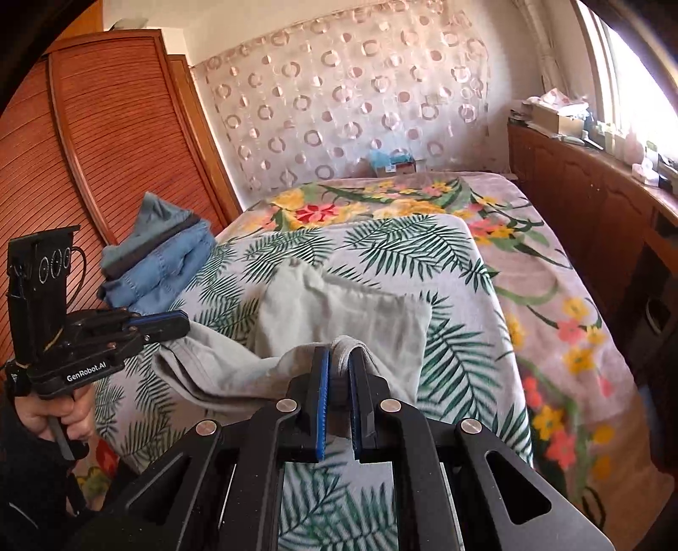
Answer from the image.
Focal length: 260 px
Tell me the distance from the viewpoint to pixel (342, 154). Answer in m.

1.94 m.

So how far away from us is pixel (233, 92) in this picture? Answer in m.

1.64 m.

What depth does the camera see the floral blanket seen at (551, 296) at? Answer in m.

0.51 m.

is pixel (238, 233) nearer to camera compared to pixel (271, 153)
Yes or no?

Yes.

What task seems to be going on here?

Someone seems to be folding a light grey garment using hand-held grippers.

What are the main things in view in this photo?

In view are black grippers, a light grey garment, a stack of folded blue and dark clothes, a leaf-print cloth, a floral bedcover, wooden furniture and a curtain with ring shapes.

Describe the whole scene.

A light grey garment lies on a leaf-print cloth spread over a floral bedcover, with black gripper jaws holding part of it in front and another hand-held gripper at the left. Folded blue and dark clothes are stacked on the left near a reddish-brown slatted wooden door. A curtain patterned with rings hangs at the back, and a wooden cabinet with clutter on top stands by a bright window on the right.

